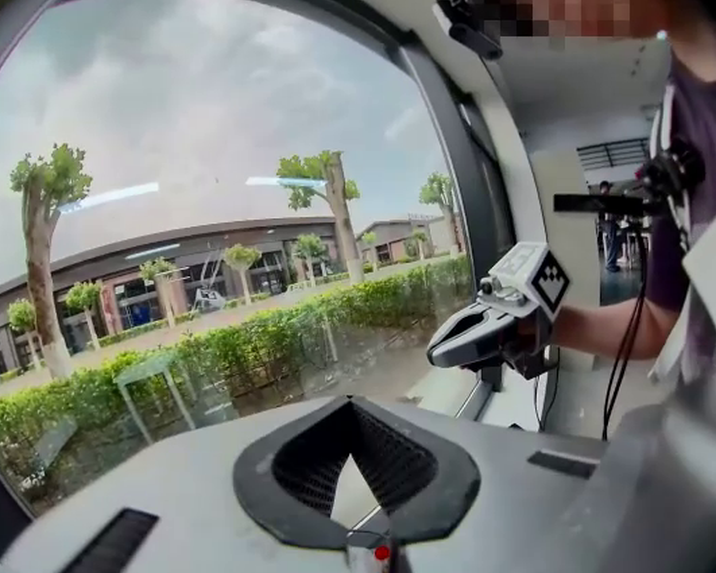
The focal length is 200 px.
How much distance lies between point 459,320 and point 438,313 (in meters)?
0.479

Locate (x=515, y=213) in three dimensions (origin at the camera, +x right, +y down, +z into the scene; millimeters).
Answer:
(1068, -503, 1167)

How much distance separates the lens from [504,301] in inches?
8.27

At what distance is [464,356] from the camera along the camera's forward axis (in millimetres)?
193

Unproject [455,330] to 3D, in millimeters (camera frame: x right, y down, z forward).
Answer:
(126, 56, 247)

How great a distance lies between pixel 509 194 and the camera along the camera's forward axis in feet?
3.817

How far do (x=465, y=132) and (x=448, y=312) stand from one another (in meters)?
0.731

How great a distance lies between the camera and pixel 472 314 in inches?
9.79

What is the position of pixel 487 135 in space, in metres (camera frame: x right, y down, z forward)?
(0.896, -1.047, 1.108)

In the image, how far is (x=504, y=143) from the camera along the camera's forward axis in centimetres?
106.9

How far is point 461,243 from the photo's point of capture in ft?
2.631

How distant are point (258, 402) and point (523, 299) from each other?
0.455 metres

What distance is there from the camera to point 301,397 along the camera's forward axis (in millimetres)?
394

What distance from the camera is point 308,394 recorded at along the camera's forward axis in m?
0.407

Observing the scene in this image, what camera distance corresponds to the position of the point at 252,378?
330 mm
